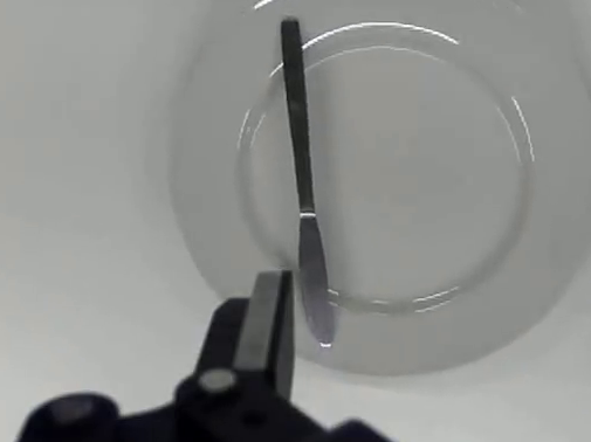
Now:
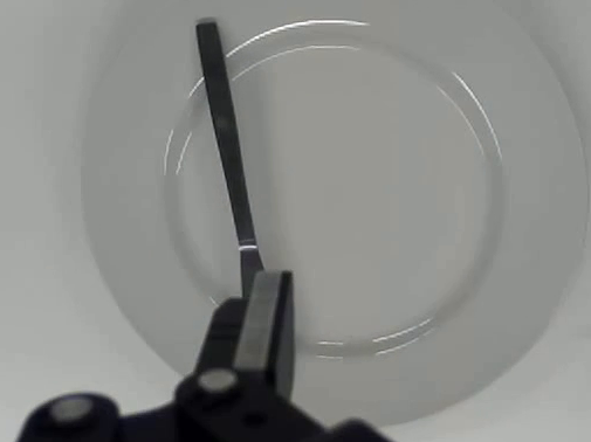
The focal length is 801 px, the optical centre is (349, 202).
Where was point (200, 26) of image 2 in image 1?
[284, 22]
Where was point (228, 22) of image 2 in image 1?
[308, 22]
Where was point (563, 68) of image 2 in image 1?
out of view
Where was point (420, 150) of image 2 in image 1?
[463, 142]
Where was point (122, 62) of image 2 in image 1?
[213, 49]
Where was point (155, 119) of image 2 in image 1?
[236, 100]
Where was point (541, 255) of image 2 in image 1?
[559, 240]
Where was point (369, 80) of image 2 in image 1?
[424, 79]
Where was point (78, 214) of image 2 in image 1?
[159, 175]
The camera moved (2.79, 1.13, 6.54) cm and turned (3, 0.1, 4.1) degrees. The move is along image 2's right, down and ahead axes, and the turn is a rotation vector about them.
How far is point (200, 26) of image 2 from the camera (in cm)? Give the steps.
Same point in image 1: (284, 22)
Lens distortion: small
Corrected for the turn = (284, 22) rotated by (-3, -0.1, -4.1) degrees = (272, 71)
Parallax in x = 272 - 200 = 72 px
Pixels from centre = 272 - 349 = -77 px
Depth = (focal length * move right - pixels from centre * move ahead) / parallax = (801 * 2.79 - (-77) * 6.54) / 72 = (2234.79 - (-503.58)) / 72 = 2738.37 / 72 = 38.0 cm
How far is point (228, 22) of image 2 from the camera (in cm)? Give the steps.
Same point in image 1: (308, 22)
Lens distortion: small
Corrected for the turn = (308, 22) rotated by (-3, -0.1, -4.1) degrees = (296, 69)
Parallax in x = 296 - 228 = 68 px
Pixels from centre = 296 - 349 = -53 px
Depth = (focal length * move right - pixels from centre * move ahead) / parallax = (801 * 2.79 - (-53) * 6.54) / 68 = (2234.79 - (-346.62)) / 68 = 2581.41 / 68 = 38.0 cm
